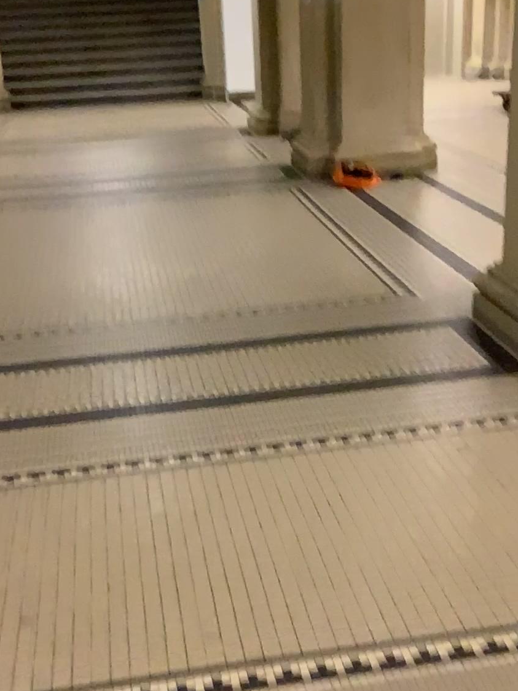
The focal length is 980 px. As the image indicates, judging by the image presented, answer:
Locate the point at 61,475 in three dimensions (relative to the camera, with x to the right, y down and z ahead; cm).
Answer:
(-65, 42, 321)

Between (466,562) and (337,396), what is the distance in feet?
3.97

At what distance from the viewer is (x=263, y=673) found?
222 centimetres

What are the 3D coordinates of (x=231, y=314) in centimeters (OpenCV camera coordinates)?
(-13, -15, 472)

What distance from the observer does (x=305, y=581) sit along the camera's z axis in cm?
256

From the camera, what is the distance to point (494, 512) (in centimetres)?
285

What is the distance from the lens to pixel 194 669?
2.25 metres

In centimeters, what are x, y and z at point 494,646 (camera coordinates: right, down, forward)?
(54, 69, 228)

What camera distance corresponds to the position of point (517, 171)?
3908 mm

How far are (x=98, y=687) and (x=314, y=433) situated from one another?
141cm

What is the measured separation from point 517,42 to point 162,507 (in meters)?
2.22

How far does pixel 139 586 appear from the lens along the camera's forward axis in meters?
2.58

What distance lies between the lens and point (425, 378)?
12.6 ft

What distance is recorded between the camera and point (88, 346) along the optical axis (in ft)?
14.5

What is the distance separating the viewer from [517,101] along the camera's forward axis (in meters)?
3.82
